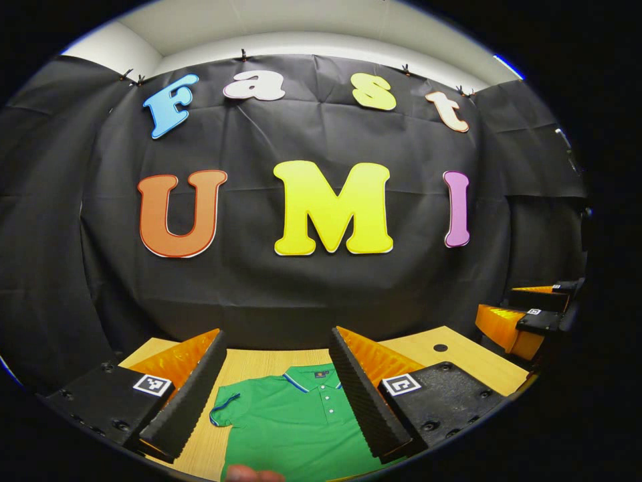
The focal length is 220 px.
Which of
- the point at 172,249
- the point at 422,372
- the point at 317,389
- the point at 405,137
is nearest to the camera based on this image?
the point at 422,372

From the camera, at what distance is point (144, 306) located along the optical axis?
490mm

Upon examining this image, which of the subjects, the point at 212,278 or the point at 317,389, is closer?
the point at 317,389

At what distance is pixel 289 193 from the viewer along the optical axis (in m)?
0.566

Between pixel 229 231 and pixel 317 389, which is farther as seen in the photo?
pixel 229 231

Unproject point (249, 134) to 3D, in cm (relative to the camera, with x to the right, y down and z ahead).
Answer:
(-20.1, -37.4, 55.2)

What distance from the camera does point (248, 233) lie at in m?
0.554

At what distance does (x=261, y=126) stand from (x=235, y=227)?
365mm

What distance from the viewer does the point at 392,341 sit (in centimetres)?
61.7

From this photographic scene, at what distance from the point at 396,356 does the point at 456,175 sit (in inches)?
30.24

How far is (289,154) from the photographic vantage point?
1.865 feet

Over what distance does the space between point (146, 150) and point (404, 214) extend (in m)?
0.902

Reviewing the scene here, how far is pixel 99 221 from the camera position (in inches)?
16.17

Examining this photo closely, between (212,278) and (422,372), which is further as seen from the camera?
(212,278)

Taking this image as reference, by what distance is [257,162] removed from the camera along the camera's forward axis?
55.7 cm

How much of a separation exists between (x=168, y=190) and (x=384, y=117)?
769 millimetres

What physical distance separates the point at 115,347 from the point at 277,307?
0.702 m

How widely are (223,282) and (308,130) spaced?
0.570m

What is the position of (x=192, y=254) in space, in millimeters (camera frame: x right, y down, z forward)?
(-364, 44, 528)

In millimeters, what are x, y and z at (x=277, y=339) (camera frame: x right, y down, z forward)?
(-118, 334, 569)

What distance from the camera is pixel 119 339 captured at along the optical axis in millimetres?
437

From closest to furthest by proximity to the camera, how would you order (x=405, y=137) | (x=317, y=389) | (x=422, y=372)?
(x=422, y=372) < (x=317, y=389) < (x=405, y=137)

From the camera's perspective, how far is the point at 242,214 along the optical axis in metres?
0.552
